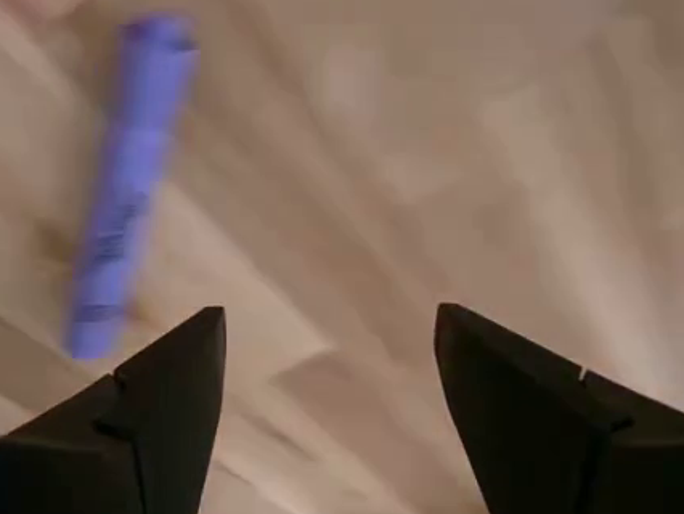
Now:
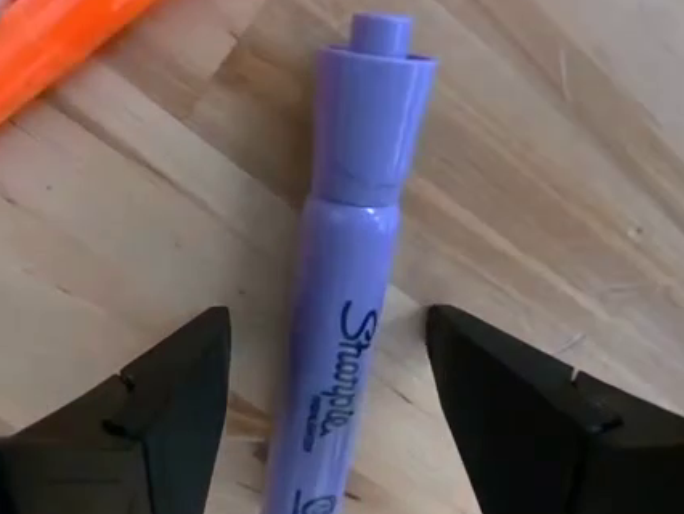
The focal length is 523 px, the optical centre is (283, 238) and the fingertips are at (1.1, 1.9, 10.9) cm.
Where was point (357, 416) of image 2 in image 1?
[130, 251]
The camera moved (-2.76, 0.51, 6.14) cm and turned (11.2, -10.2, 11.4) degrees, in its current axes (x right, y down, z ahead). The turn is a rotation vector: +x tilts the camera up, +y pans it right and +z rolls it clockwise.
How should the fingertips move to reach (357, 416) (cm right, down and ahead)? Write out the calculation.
In image 1: (130, 251)
Lens distortion: small
Corrected for the turn = (130, 251) rotated by (-11.2, 10.2, -11.4) degrees = (239, 373)
Parallax in x = 239 - 357 = -118 px
Pixels from centre = 239 - 283 = -44 px
Depth = (focal length * move right - pixels from centre * move ahead) / parallax = (523 * (-2.76) - (-44) * 6.14) / (-118) = (-1443.48 - (-270.16)) / (-118) = -1173.32 / (-118) = 9.9 cm
Right of the camera = (x - centre x) * depth / focal length = (357 - 283) * 9.9 / 523 = 1.4 cm
Down from the camera = (y - centre y) * depth / focal length = (416 - 238) * 9.9 / 523 = 3.4 cm
Offset = (right, down, depth) - fingertips = (1.4, 3.4, 9.9) - (1.1, 1.9, 10.9) = (0.3, 1.5, -1.0) cm
Would closing now pinch that exact spot? maybe
